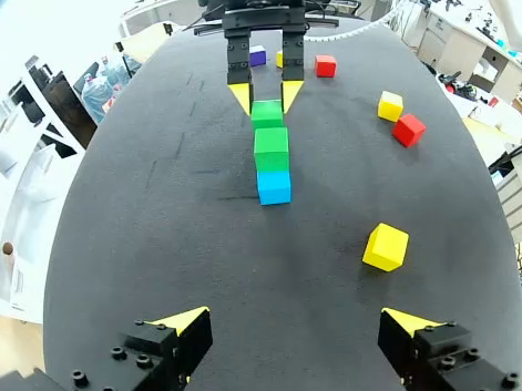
Operator: Give your best guess for how wide the blue cube at [273, 183] is.
Robot: 3.0cm
Operator: the yellow cube at [390, 105] or the green cube at [273, 139] nearer to camera
Robot: The green cube
